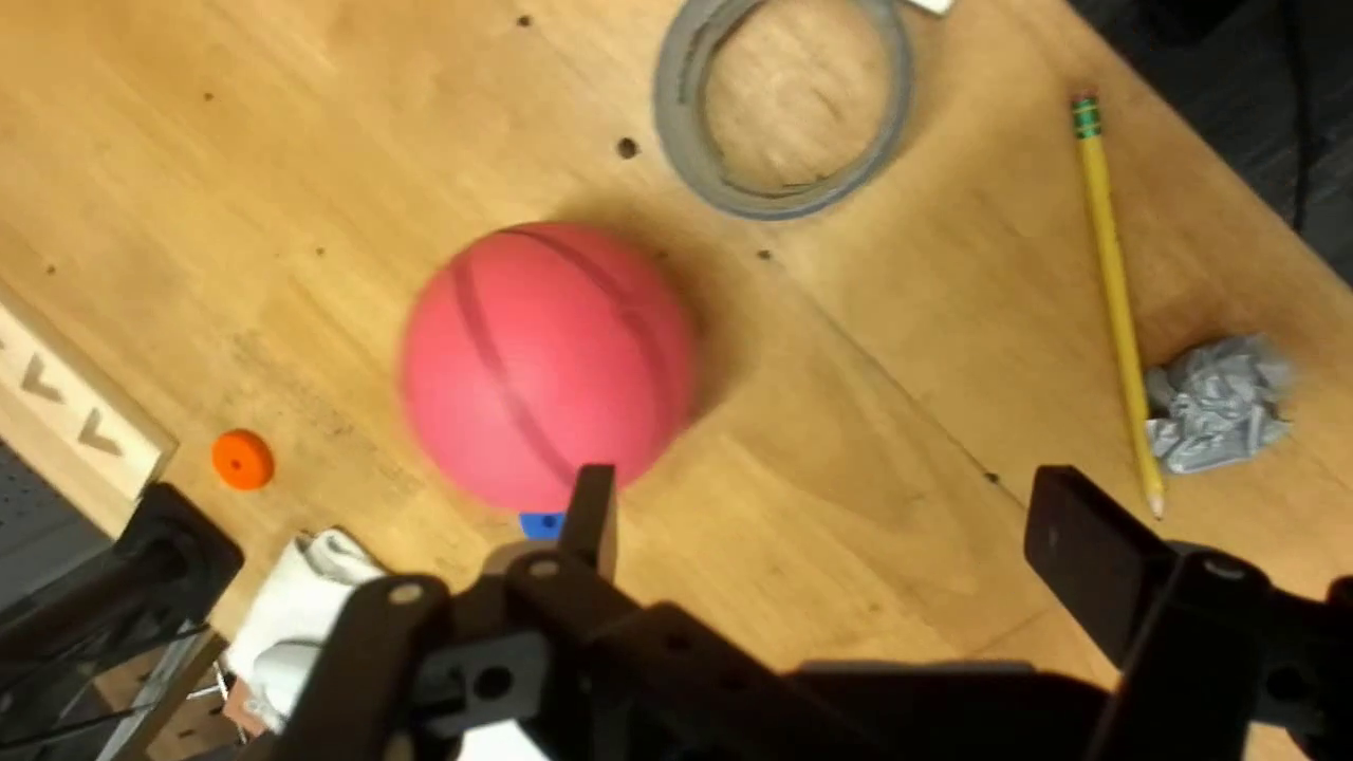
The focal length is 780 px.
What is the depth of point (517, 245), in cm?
28.9
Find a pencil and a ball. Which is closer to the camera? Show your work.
Pencil: pixel (1115, 296), depth ≈ 30.7 cm
Ball: pixel (539, 371), depth ≈ 27.4 cm
Depths: 27.4 < 30.7
Closer: ball
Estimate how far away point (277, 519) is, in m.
0.498
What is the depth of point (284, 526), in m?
0.498
